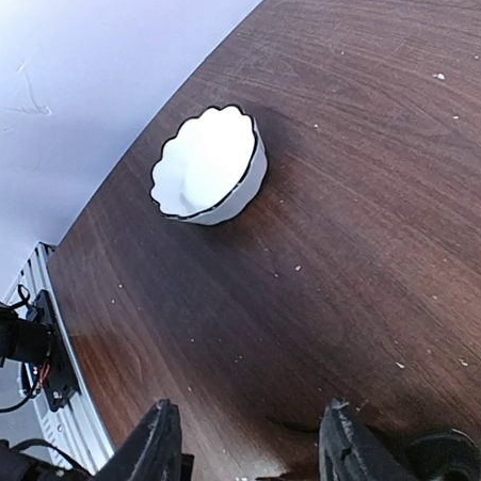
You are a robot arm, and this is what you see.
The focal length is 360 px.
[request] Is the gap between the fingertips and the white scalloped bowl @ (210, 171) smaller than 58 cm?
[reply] Yes.
